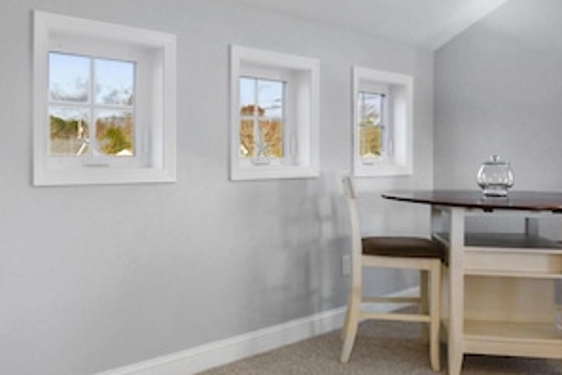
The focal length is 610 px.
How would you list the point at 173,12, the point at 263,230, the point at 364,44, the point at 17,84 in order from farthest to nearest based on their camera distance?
the point at 364,44, the point at 263,230, the point at 173,12, the point at 17,84

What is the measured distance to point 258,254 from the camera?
3.35 meters

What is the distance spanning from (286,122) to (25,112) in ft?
5.68

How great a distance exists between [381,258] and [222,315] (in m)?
0.87

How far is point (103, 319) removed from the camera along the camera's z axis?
2640 millimetres

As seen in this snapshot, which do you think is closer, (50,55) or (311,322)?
(50,55)

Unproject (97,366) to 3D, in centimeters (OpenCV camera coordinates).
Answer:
(-81, 78, 263)

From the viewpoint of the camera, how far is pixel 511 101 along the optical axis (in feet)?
13.7

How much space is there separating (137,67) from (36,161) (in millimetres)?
754

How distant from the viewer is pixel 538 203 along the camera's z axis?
2890 millimetres

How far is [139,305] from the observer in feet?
9.13

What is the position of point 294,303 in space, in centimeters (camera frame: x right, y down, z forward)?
(6, 67, 357)

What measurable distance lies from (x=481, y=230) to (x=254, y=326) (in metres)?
1.80

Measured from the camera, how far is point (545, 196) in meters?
3.37

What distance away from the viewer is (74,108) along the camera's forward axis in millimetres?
2646

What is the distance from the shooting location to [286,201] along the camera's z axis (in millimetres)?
3499

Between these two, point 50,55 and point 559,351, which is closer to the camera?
point 50,55

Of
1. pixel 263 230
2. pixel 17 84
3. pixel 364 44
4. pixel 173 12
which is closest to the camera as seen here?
pixel 17 84

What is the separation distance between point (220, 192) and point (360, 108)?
61.0 inches

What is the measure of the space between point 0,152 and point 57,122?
1.27 ft

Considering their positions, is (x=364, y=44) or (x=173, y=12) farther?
(x=364, y=44)

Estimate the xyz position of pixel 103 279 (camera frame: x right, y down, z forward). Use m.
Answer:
(-0.79, 0.40, 2.63)

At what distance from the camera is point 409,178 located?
441 cm
